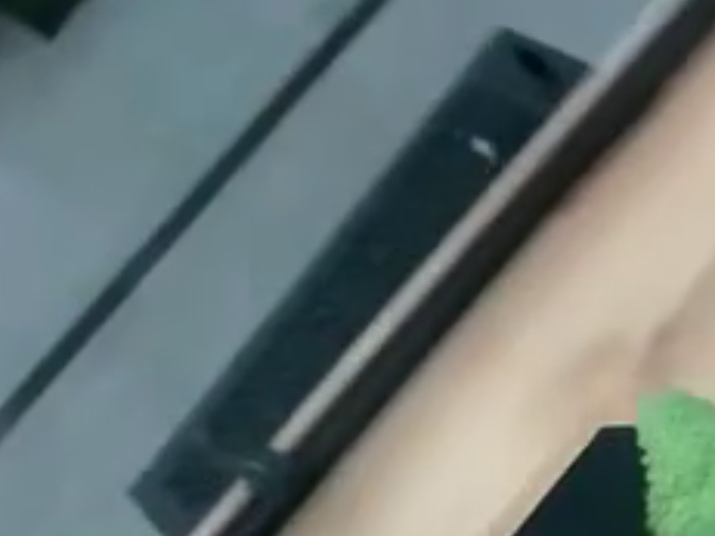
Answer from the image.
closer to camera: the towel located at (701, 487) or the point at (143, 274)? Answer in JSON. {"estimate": "towel located at (701, 487)"}
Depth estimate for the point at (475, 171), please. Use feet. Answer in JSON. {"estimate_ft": 3.1}
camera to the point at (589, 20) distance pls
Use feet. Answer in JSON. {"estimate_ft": 5.9}
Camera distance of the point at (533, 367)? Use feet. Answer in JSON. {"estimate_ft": 1.6}
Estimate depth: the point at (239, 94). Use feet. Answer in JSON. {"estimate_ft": 7.4}
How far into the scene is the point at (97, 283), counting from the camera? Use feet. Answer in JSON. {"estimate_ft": 7.4}
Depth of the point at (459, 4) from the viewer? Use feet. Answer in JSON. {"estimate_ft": 6.6}
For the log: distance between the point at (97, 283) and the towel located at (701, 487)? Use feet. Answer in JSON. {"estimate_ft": 7.4}
